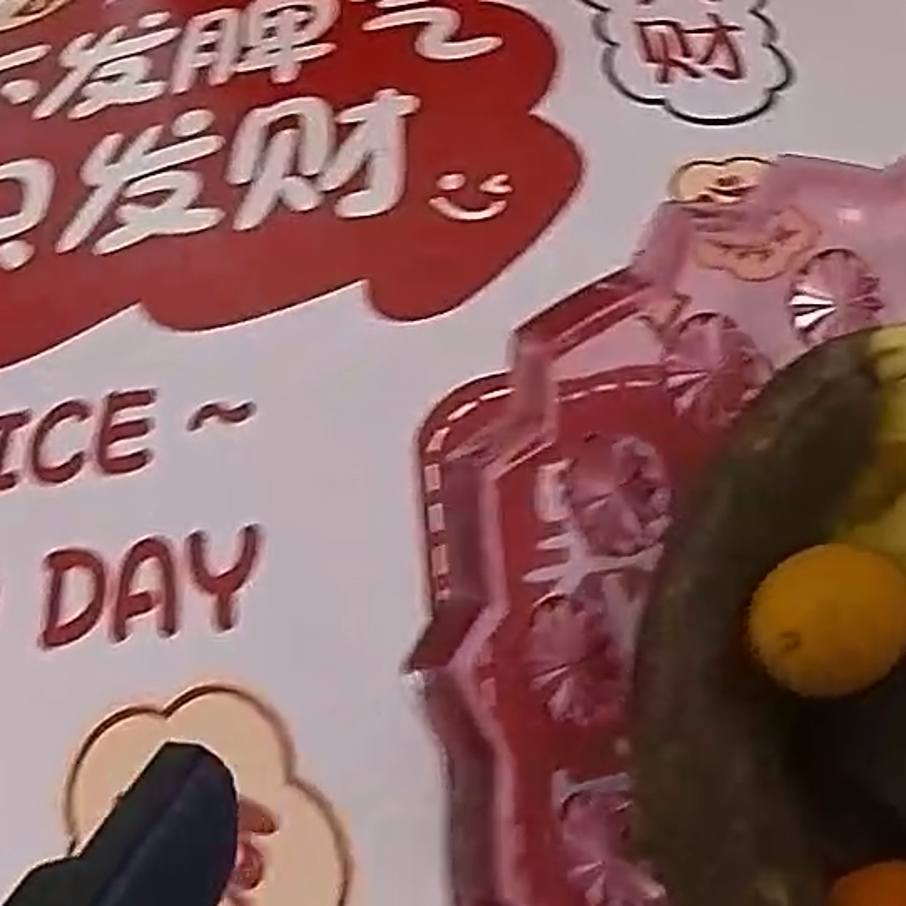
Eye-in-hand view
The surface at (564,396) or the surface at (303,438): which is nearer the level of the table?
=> the surface at (303,438)
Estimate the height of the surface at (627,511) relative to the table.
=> 4.2 cm
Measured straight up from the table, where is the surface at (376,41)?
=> 0.0 cm
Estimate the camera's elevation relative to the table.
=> 24.8 cm
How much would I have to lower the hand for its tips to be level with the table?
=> 11.8 cm
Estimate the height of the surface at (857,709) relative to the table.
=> 5.3 cm
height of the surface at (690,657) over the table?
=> 5.9 cm
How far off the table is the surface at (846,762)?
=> 4.9 cm
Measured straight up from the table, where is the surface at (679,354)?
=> 5.1 cm
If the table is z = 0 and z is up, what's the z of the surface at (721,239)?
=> 6.4 cm
